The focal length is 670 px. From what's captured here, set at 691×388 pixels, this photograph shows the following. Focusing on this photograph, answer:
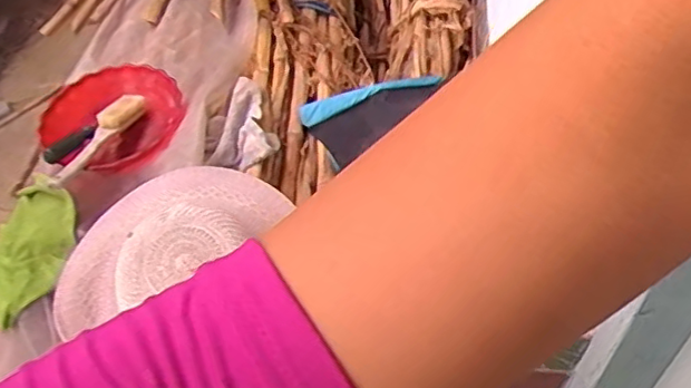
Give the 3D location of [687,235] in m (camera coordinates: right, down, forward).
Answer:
(0.088, 0.011, 0.172)

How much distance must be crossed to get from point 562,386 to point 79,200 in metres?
0.687

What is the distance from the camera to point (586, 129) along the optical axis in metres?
0.153

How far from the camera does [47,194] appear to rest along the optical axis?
0.926 metres

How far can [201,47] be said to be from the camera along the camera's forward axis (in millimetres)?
1164

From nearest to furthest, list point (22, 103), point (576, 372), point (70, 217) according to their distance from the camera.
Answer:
1. point (576, 372)
2. point (70, 217)
3. point (22, 103)

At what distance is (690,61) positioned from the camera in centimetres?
14.8

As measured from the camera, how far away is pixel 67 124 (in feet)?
3.509

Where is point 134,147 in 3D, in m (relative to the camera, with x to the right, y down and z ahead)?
(-0.315, -0.069, 0.992)

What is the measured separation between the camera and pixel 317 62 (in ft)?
3.685

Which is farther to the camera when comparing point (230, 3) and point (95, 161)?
point (230, 3)

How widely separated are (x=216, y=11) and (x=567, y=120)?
113.6 cm

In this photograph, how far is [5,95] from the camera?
7.589ft

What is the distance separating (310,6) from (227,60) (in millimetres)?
178

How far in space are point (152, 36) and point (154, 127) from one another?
253mm

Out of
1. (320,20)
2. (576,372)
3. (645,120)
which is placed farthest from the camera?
(320,20)

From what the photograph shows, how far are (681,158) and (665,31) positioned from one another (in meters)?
0.029

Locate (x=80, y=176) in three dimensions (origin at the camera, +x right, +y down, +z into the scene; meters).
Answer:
(-0.372, -0.024, 0.935)

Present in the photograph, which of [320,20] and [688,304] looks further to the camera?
[320,20]

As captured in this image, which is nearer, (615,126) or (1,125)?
(615,126)

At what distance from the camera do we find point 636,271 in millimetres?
173

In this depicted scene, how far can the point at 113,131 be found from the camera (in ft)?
3.201
